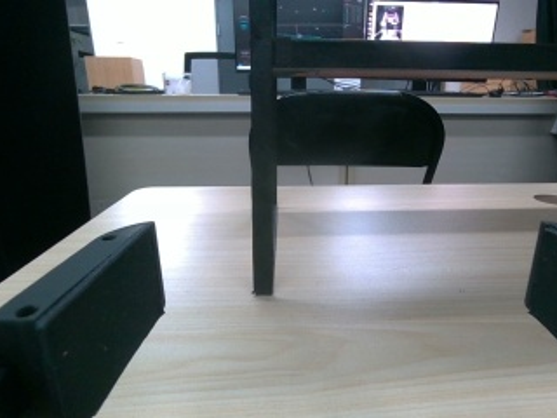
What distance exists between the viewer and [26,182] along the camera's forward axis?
1280mm

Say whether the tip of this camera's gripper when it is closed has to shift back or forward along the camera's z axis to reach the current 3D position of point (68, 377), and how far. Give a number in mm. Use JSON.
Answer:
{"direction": "back", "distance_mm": 49}

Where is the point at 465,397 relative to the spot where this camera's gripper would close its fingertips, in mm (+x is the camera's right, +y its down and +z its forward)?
(78, 89, 73)

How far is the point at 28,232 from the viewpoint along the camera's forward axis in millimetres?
1318

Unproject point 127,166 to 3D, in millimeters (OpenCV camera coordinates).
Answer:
(-581, -166, 1516)

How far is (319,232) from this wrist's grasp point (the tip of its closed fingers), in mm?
296

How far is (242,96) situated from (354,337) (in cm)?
134.3

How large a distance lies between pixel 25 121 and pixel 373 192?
118.0cm

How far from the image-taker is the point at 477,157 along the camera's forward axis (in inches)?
59.84

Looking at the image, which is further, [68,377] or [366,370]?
[366,370]

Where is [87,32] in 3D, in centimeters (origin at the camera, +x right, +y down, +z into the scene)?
(-180.1, -168.1, 371.8)

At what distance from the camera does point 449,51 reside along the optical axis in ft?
0.791

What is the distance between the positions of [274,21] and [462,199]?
1.246ft

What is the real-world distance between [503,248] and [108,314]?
37.9 cm

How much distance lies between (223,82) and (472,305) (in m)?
2.172

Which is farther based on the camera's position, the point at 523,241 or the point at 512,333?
the point at 523,241

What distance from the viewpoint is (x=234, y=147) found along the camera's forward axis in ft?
4.932

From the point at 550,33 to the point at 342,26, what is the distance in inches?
37.53

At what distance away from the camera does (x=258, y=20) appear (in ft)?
0.751

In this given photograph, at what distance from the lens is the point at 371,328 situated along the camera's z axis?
0.802 feet

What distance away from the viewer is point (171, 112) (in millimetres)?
1461

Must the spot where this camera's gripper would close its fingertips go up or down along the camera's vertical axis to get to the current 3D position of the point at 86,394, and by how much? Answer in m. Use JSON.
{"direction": "down", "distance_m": 0.024}

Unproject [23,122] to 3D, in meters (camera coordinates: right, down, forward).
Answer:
(-0.795, -0.270, 1.239)

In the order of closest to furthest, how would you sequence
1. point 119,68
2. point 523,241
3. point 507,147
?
point 523,241, point 507,147, point 119,68

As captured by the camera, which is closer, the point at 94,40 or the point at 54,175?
the point at 54,175

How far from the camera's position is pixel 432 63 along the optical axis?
0.797 ft

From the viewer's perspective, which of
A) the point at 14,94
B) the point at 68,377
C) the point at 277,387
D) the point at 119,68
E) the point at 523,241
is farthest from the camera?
the point at 119,68
